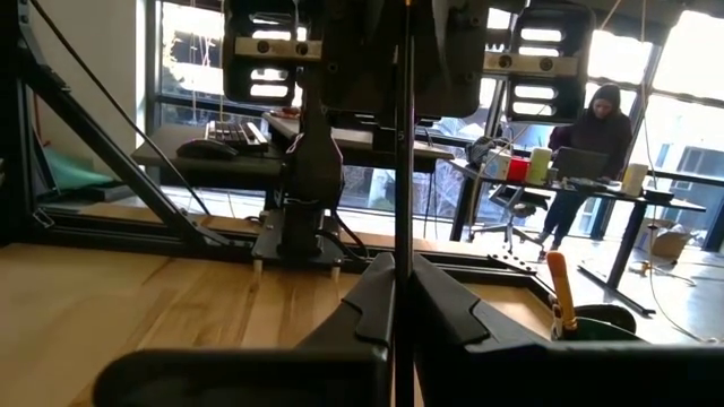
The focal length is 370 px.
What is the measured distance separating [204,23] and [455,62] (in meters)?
3.563

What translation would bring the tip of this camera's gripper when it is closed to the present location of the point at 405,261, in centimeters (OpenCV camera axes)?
(-0.1, -0.4, -1.5)

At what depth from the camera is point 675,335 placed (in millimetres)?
2298

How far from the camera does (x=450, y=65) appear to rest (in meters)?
0.162

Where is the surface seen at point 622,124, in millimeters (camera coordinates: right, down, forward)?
(1816, -564, 2606)

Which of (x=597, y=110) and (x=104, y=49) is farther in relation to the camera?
(x=104, y=49)

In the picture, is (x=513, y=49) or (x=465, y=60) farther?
(x=513, y=49)

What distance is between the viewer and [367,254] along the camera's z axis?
568 millimetres

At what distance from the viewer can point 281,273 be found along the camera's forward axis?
19.86 inches

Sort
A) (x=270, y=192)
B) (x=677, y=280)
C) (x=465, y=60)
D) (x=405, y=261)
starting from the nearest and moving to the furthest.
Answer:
1. (x=405, y=261)
2. (x=465, y=60)
3. (x=270, y=192)
4. (x=677, y=280)

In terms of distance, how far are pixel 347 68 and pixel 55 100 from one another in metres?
0.453

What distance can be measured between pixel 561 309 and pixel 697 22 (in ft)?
15.760

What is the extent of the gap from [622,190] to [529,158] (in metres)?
0.744

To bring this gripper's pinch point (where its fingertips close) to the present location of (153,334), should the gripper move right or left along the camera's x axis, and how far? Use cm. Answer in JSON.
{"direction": "left", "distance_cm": 21.6}

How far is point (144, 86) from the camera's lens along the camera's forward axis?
3.051 metres

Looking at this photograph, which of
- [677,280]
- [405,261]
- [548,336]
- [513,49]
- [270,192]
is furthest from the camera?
[677,280]

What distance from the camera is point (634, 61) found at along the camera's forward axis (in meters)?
3.541

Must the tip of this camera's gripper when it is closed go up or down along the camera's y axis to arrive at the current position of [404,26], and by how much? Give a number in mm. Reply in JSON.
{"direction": "up", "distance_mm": 75}

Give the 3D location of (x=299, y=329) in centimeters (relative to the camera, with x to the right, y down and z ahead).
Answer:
(-7.5, 13.4, 38.8)

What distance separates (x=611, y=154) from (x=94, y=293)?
9.902 feet

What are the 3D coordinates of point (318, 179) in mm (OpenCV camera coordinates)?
(-68, -32, 488)

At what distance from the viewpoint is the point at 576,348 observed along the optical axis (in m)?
0.034

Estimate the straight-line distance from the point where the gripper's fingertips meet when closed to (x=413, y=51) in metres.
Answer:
0.069

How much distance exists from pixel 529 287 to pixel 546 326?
108 millimetres

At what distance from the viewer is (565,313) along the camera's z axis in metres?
0.230

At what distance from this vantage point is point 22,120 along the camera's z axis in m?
0.434

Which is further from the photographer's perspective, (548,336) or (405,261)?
(548,336)
